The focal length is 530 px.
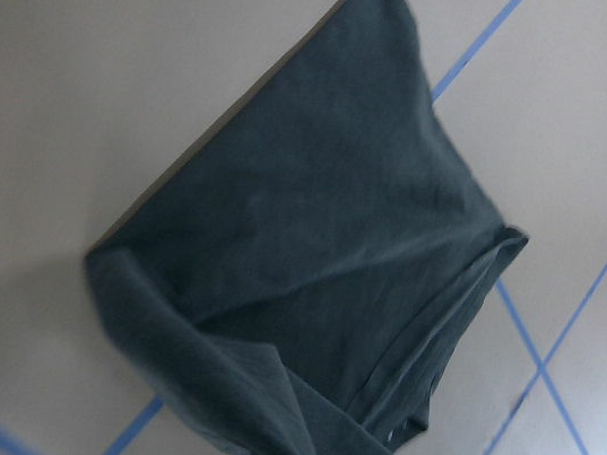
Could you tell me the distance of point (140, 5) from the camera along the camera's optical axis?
0.334 metres

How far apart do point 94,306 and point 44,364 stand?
0.046 meters

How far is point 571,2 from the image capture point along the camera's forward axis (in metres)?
0.598

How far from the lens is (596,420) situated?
0.762 metres

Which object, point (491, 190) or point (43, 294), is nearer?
point (43, 294)

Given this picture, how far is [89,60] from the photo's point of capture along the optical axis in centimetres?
31.9

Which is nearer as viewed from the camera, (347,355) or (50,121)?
(50,121)

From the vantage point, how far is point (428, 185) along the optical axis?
1.586 feet

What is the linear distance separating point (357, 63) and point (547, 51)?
0.275 m

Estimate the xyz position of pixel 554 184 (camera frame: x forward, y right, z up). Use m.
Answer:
(0.623, 0.291, 0.050)

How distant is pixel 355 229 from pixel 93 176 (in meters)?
0.208

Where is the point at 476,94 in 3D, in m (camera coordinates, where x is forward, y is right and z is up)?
(0.527, 0.169, 0.131)

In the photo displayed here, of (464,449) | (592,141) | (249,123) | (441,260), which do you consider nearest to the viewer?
(249,123)

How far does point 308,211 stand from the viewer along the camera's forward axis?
16.10 inches

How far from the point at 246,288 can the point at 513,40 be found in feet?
1.270

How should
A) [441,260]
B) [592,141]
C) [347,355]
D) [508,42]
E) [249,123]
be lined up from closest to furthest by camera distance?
[249,123] < [347,355] < [441,260] < [508,42] < [592,141]

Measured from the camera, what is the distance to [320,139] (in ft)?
1.350

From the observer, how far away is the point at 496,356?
0.602 m

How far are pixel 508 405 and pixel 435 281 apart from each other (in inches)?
9.10

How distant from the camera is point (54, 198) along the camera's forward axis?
31.3cm

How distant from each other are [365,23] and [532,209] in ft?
1.009

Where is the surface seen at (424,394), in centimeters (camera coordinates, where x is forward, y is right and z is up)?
(52.3, 12.0, -16.6)

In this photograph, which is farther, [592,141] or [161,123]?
[592,141]
